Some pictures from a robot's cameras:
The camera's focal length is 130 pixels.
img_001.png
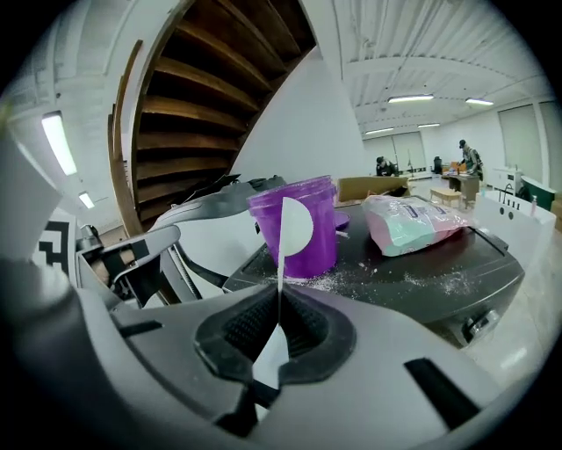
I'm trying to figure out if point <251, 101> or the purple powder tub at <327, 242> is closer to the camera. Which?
the purple powder tub at <327, 242>
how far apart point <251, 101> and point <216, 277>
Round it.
approximately 161 centimetres
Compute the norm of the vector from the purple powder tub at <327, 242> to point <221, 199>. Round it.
approximately 43 centimetres
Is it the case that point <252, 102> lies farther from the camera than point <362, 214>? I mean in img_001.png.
yes
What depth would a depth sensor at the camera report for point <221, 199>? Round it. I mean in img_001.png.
approximately 49 centimetres
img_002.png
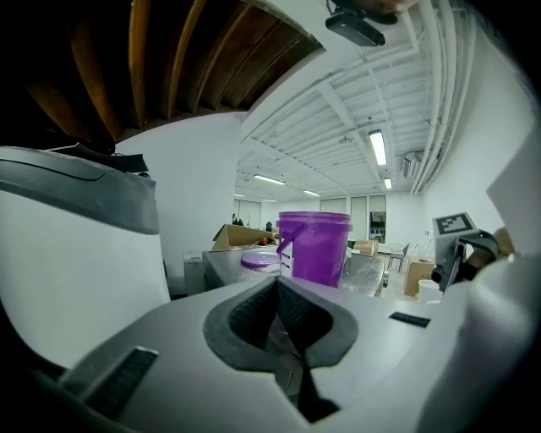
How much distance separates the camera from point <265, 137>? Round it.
approximately 225 centimetres
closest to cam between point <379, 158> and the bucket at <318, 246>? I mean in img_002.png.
the bucket at <318, 246>
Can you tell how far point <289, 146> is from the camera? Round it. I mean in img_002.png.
approximately 252 centimetres
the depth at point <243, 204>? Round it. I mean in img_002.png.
approximately 481 centimetres
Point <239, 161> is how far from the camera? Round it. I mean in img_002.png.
approximately 321 centimetres
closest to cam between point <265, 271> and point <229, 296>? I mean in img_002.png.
point <229, 296>
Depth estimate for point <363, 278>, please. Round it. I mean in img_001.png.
approximately 19 centimetres
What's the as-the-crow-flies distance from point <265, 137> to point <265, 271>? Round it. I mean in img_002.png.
approximately 253 centimetres
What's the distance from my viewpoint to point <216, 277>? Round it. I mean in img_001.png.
approximately 49 centimetres
